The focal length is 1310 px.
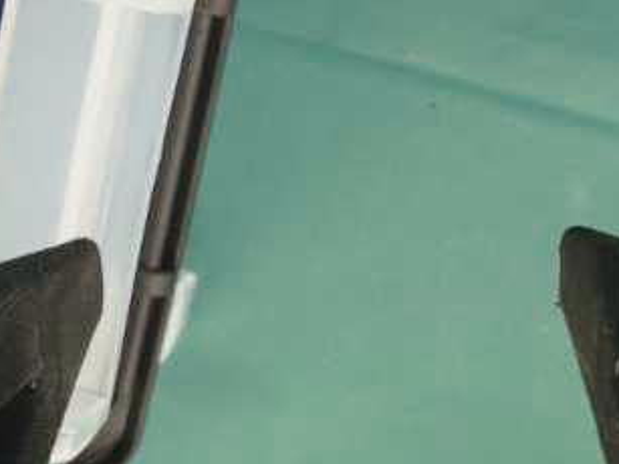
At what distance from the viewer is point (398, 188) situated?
1.203ft

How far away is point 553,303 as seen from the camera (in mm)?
368

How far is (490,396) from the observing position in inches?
14.85

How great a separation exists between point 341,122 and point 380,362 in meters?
0.07

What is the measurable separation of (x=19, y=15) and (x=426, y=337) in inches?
8.06

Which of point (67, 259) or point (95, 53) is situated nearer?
point (67, 259)

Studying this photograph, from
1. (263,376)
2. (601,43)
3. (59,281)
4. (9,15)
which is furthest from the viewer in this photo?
(263,376)

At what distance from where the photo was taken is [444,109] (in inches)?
14.15

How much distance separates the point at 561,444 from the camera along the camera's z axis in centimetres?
37.8

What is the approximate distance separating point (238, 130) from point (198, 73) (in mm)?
107

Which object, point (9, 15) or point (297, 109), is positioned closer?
point (9, 15)

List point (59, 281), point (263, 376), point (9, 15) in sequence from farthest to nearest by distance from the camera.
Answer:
point (263, 376) → point (9, 15) → point (59, 281)

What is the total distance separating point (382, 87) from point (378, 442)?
0.344ft

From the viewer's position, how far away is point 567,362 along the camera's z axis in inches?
14.62

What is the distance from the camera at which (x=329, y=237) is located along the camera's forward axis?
0.37 metres

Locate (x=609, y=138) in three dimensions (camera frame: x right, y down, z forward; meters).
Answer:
(0.082, -0.025, 0.354)

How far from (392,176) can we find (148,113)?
0.540 feet

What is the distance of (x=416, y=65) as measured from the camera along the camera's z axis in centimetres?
35.8

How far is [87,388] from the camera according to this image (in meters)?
0.22

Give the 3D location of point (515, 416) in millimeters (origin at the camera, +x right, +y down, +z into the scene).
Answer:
(59, 53, 378)

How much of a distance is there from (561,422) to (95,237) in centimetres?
20.5

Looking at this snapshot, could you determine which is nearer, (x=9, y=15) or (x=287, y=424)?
(x=9, y=15)

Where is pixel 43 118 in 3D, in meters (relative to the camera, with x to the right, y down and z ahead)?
(-0.041, -0.017, 0.201)
